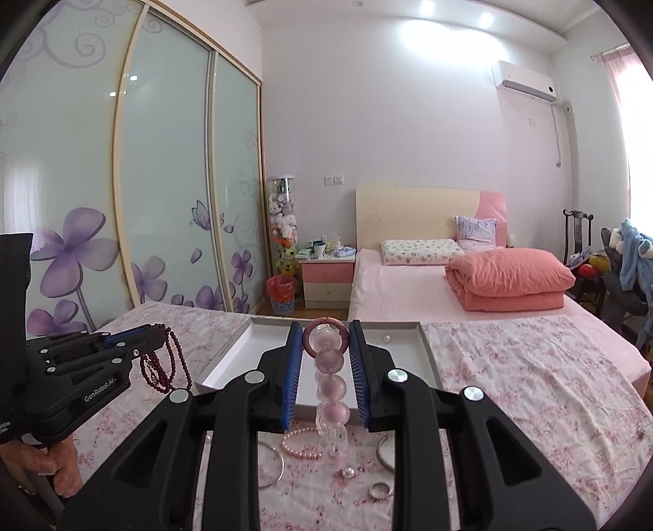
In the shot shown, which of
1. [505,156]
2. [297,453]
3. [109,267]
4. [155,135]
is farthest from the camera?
[505,156]

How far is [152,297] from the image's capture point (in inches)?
41.03

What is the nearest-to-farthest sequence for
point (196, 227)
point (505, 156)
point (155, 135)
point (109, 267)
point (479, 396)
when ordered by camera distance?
point (479, 396) → point (109, 267) → point (155, 135) → point (196, 227) → point (505, 156)

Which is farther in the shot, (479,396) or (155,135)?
(155,135)

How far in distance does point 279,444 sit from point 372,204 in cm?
212.0

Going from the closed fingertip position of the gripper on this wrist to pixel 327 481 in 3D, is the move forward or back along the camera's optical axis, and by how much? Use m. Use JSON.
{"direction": "forward", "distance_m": 0.053}

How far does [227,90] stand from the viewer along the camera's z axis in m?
1.531

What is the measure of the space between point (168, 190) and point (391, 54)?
2342 millimetres

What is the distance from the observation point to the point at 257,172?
86.95 inches

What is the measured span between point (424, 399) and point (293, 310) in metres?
2.168

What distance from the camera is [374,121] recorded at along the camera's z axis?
2020mm

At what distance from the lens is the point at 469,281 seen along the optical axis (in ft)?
3.513

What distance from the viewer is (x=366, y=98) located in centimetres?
196.5

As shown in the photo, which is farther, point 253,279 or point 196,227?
point 253,279

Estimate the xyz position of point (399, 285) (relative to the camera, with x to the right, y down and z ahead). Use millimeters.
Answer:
(444, 121, 1471)

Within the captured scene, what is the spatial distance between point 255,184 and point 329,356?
90.91 inches

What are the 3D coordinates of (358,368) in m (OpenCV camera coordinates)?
(0.012, 0.039, 0.090)

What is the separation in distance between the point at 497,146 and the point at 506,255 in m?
1.519

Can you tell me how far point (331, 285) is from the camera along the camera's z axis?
6.923ft

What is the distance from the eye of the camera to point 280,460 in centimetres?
20.9

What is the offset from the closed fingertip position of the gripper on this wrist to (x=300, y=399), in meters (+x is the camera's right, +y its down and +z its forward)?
(-0.036, 0.144, 0.176)

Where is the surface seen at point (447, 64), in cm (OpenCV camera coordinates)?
(122.0, -200.9, 169.8)

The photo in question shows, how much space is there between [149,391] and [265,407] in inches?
14.79

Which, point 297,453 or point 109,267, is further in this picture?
point 109,267

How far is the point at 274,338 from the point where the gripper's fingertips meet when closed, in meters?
0.354

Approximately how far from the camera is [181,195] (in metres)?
1.251

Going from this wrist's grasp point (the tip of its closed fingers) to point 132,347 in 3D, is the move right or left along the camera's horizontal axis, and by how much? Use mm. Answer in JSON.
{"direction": "left", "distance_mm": 138}
